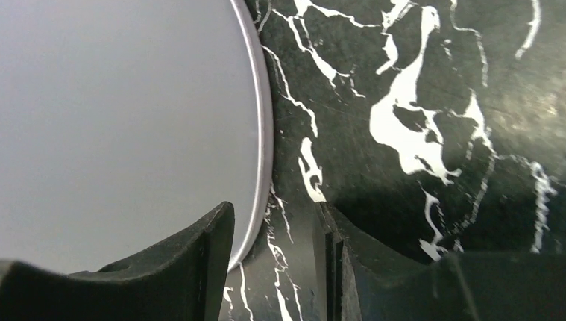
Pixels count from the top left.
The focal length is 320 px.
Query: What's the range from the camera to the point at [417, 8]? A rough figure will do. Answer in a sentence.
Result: Looking through the camera, the point at [417, 8] is about 11cm away.
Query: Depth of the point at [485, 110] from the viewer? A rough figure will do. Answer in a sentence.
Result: From the look of it, the point at [485, 110] is 10cm from the camera.
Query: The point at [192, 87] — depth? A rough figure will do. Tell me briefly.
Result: The camera is separated from the point at [192, 87] by 19cm.
